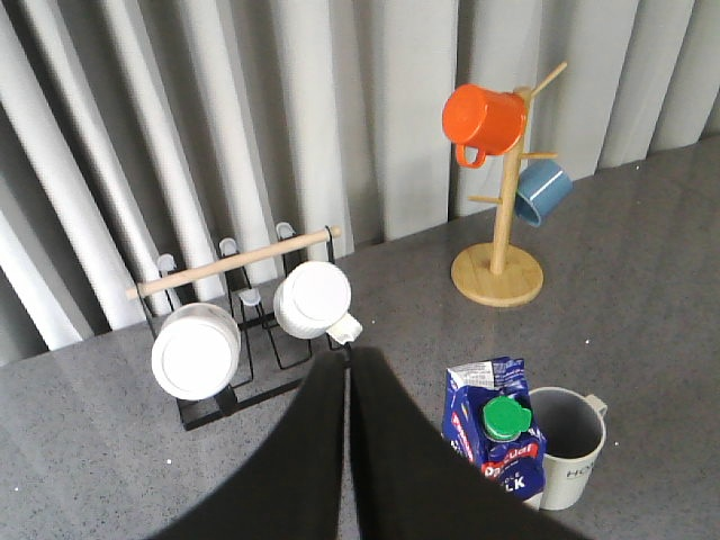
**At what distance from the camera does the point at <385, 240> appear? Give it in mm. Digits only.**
926

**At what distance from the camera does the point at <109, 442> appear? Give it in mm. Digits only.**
653

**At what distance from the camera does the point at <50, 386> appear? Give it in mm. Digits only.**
722

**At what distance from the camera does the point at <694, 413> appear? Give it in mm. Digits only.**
630

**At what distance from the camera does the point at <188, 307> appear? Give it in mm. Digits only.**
602

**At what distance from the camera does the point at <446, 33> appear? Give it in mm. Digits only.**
722

